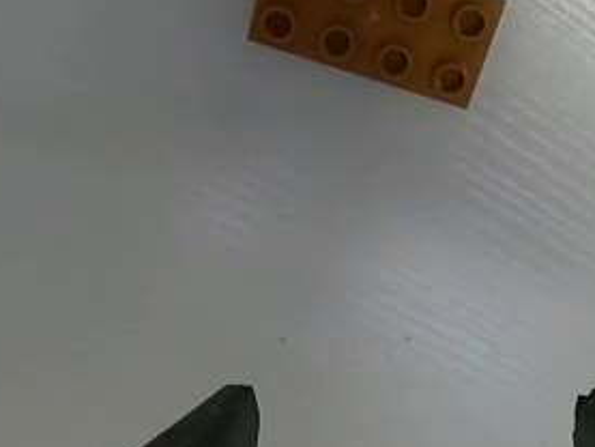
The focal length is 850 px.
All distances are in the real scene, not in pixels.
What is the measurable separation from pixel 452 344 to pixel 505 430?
41 millimetres

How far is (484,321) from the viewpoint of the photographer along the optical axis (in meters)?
0.272

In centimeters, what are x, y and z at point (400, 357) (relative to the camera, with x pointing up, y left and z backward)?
(-4.5, -3.5, -28.2)

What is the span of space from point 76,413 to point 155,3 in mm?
147

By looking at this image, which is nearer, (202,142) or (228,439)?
(228,439)

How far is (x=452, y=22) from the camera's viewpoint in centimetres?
22.7

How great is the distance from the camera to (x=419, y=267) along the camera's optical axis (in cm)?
26.7

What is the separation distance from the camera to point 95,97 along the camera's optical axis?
0.844 ft

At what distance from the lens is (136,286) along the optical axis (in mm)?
282

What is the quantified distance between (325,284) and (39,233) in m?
0.090

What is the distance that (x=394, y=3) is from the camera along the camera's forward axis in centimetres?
22.9

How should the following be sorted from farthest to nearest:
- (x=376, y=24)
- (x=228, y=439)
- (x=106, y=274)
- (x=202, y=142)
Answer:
(x=106, y=274)
(x=202, y=142)
(x=376, y=24)
(x=228, y=439)

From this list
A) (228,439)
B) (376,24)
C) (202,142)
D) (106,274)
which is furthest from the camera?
(106,274)

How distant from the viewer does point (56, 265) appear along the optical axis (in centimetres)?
28.2

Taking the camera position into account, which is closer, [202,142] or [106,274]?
[202,142]

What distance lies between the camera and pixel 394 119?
0.248 metres

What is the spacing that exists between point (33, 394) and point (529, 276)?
0.175 m

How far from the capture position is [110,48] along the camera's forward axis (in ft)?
0.822

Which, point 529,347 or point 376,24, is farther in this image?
point 529,347

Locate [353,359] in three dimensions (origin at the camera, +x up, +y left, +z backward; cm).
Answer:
(-4.6, -1.9, -28.4)

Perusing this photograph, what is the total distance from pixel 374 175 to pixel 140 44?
76 mm

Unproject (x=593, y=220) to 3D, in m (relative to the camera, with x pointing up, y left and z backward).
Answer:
(0.001, -0.092, -0.253)

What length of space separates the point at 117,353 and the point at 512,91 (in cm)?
15.6
